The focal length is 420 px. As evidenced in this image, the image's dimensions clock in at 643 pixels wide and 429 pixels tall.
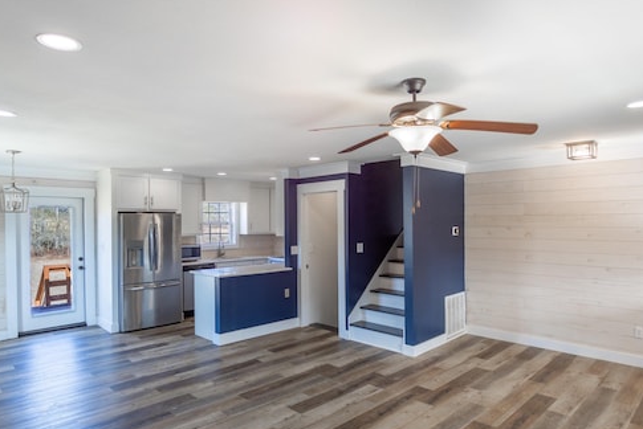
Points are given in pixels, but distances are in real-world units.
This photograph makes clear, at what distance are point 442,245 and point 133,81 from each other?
4.02 meters

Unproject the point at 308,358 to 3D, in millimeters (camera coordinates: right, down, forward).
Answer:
(-148, 1608, 4579)

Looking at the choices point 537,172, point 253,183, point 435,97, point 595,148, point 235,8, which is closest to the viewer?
point 235,8

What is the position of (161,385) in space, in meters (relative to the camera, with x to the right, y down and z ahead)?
(-1.50, 1.60, 3.82)

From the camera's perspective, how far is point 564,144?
4.31 m

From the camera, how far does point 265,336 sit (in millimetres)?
5462

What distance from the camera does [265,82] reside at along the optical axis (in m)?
2.29

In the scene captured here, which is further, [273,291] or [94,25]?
[273,291]

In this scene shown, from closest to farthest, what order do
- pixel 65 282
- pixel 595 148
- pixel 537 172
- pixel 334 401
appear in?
pixel 334 401 < pixel 595 148 < pixel 537 172 < pixel 65 282

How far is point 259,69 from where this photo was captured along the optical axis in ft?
6.89

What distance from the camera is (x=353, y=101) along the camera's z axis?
103 inches

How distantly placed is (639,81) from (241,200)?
6.24 meters

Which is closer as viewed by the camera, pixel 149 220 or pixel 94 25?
pixel 94 25

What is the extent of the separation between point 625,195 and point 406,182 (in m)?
2.26

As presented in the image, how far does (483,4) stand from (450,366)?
374cm

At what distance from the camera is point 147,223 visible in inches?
236

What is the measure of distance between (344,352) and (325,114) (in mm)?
2955

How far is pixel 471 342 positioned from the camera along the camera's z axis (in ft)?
17.0

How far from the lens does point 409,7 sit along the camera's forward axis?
152 centimetres

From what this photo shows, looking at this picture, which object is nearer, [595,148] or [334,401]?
[334,401]

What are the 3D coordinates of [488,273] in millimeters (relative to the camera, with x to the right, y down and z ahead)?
(2189, 779, 5422)

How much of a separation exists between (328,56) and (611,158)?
396cm

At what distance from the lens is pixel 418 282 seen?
15.6 feet
